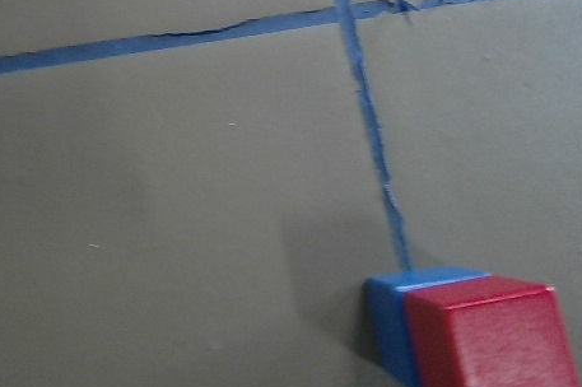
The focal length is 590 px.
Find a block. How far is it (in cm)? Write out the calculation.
Location: (490, 341)
Opposite edges: (418, 365), (566, 337)
Size in pixels = sqrt((566 - 418)^2 + (365 - 337)^2) = 151 px
Physical size: about 6.3 cm
Distance = focal length * physical size / size in pixels = 590 * 6.3 / 151 = 24.6 cm
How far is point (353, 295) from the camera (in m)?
0.328
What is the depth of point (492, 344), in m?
0.235
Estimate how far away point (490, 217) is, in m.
0.344
